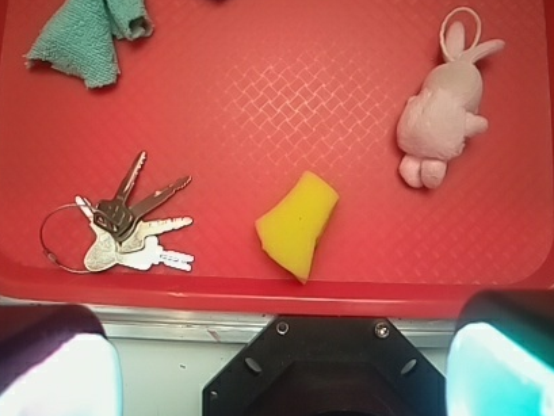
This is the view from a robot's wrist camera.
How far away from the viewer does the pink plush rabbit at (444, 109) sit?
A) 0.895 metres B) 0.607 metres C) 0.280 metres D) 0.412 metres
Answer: C
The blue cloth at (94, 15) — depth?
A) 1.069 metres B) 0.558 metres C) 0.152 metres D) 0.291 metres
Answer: D
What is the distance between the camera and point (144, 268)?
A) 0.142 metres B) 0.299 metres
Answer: B
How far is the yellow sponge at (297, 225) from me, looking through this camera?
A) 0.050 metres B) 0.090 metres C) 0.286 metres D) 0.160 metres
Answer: C
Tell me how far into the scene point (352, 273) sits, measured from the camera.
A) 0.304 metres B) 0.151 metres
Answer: A
